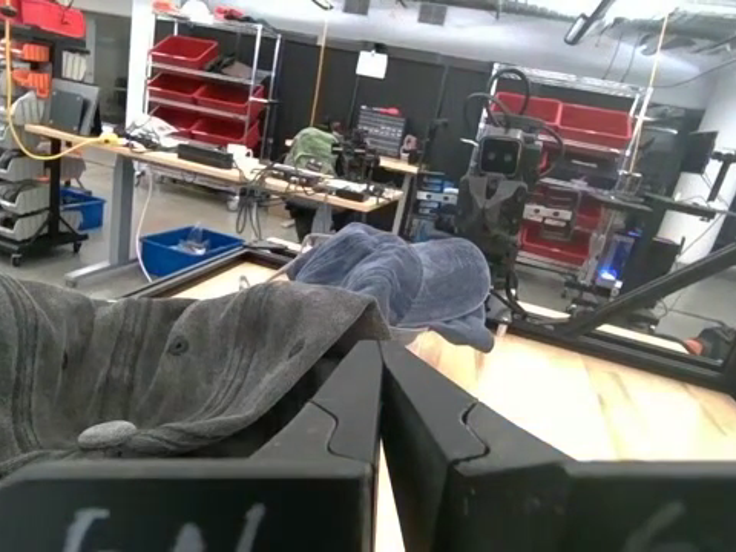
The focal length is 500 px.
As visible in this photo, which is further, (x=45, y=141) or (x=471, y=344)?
(x=45, y=141)

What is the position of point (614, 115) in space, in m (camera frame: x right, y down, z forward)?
(2.016, -1.317, 4.211)

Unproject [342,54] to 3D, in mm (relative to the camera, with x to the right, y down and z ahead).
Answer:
(-251, -2131, 4776)

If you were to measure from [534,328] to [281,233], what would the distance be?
3.12 m

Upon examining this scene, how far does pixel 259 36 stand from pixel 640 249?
3.73 metres

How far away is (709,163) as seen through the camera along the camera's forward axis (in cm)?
374.6

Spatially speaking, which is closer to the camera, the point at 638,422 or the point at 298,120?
the point at 638,422

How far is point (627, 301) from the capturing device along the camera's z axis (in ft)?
2.32

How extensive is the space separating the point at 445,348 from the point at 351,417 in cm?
57.7

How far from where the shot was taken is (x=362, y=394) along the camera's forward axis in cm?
7.7

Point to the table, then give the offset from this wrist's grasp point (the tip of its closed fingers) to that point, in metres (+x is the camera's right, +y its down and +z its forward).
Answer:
[515, 402], offset (0.154, 0.115, 0.429)

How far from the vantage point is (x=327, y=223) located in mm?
2690

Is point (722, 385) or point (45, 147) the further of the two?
point (45, 147)

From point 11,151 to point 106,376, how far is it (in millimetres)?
3026

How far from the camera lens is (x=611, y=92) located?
444.0 centimetres

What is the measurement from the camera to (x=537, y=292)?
3.72 metres

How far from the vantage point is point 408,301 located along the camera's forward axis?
0.43 metres

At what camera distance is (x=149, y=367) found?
21.3 centimetres
